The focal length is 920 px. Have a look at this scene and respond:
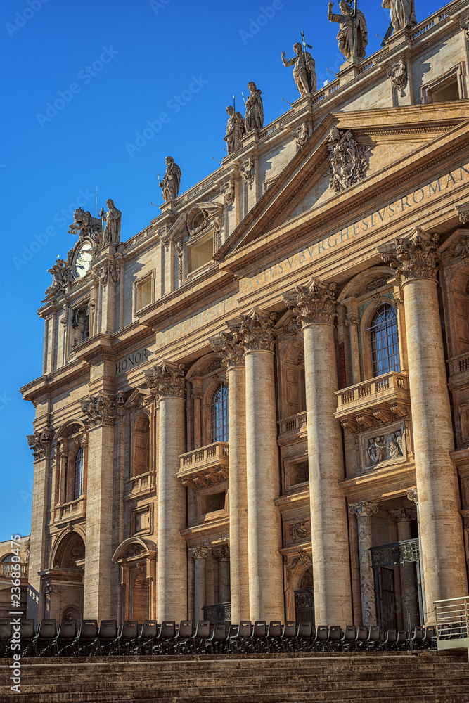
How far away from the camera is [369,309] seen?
3028 cm

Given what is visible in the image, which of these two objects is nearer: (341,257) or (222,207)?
(341,257)

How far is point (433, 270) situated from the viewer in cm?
2759

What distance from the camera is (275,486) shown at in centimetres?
3097

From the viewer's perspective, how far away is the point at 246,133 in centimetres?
3659

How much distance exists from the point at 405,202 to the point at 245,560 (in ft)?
42.4

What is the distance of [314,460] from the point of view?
29031 millimetres

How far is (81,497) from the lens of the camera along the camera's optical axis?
41719 mm

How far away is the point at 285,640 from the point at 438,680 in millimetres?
6793

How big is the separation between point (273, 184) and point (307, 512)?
11517 millimetres

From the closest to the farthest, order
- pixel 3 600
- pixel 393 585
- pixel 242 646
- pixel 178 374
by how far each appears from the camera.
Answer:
pixel 242 646 → pixel 393 585 → pixel 178 374 → pixel 3 600

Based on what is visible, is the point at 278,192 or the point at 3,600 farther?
the point at 3,600

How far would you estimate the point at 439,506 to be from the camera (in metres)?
25.0

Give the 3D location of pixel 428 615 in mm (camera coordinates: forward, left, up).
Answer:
(24422, -5154, -7012)

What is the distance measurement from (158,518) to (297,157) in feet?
48.4

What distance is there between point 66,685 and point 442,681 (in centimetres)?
727

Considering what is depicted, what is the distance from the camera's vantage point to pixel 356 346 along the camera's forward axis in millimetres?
30141

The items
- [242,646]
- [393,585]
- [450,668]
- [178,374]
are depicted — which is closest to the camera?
[450,668]

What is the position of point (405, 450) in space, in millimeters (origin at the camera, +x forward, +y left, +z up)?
(27531, -5115, -2958)

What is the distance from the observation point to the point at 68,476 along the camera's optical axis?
43875 mm

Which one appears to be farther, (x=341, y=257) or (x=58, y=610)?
(x=58, y=610)

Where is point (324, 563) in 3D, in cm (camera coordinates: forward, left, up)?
(2786, -273, -642)

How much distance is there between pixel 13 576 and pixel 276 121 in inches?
852
